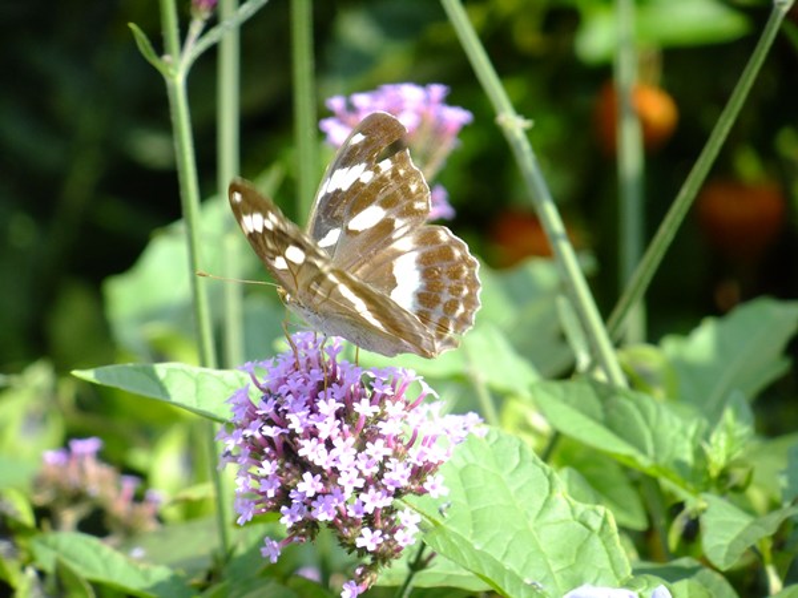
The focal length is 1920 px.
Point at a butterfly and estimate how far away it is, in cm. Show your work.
Position in the image: (367, 250)
Edge pixels: (245, 181), (458, 343)
Apparent span = sqrt((458 - 245)**2 + (343 - 181)**2) = 268 px
Actual span ~ 5.1 cm
Distance = focal length * actual span / apparent span = 1920 * 5.1 / 268 = 36.5 cm
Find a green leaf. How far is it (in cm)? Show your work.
Position in the image: (173, 384)
Edge pixels: (73, 371), (244, 386)
Apparent span = sqrt((244 - 73)**2 + (386 - 371)**2) = 172 px
Actual span ~ 3.1 cm
Distance = focal length * actual span / apparent span = 1920 * 3.1 / 172 = 34.6 cm
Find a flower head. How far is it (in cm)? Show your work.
Position in the image: (416, 120)
Edge pixels: (334, 96), (452, 148)
Apparent span = sqrt((452 - 334)**2 + (148 - 96)**2) = 129 px
Actual span ~ 2.9 cm
Distance = focal length * actual span / apparent span = 1920 * 2.9 / 129 = 43.2 cm
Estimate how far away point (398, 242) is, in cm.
36.6
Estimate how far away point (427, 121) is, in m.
0.427
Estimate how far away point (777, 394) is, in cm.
63.1
